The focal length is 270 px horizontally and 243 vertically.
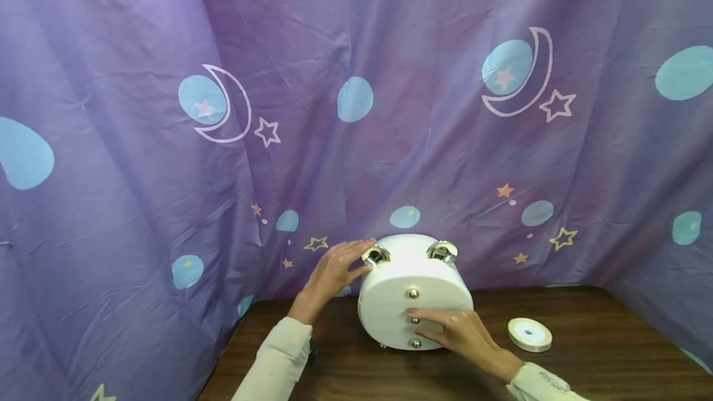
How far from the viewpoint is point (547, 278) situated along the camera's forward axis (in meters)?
0.725

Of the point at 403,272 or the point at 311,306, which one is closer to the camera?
the point at 311,306

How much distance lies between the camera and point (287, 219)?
681mm

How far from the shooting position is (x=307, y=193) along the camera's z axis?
64.0cm

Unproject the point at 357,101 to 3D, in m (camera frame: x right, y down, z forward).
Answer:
(0.019, -0.212, 0.519)

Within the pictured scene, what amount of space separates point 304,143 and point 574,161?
57.6 centimetres

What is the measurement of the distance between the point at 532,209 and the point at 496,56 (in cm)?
37.6

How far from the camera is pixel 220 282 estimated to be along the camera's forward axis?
2.169 feet

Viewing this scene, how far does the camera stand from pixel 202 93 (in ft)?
1.649

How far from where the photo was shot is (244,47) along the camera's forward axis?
1.646ft

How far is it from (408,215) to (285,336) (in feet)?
1.244

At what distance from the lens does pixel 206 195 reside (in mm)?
559

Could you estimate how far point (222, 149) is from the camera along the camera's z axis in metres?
0.566

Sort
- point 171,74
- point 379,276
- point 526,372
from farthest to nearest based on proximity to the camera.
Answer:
point 379,276, point 171,74, point 526,372

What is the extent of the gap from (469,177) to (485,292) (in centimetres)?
44.8

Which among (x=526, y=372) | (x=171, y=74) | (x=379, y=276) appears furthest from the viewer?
(x=379, y=276)

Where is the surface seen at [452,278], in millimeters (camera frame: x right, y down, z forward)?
(207, 167, 540)

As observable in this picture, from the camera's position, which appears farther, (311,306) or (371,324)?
(371,324)

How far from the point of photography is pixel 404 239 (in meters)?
0.670

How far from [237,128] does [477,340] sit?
642mm

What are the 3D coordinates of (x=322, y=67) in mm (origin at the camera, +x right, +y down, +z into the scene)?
(-47, -276, 505)

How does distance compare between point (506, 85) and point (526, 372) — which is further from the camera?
point (506, 85)

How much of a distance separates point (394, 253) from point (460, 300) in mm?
159
